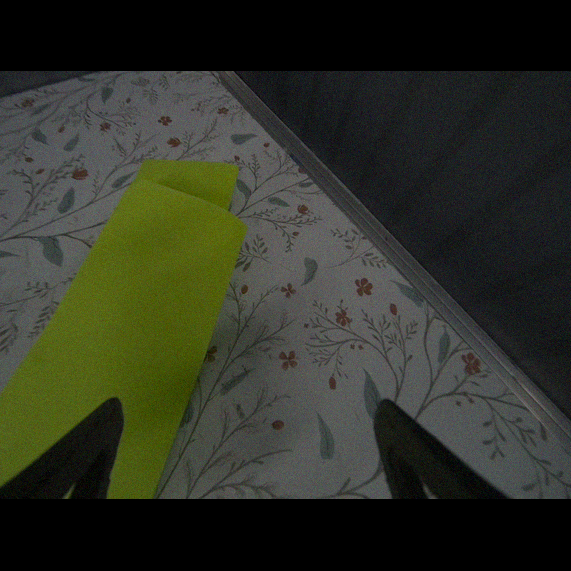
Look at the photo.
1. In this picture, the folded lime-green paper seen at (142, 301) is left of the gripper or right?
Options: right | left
left
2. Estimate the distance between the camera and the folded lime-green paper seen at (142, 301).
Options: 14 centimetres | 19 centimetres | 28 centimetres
19 centimetres
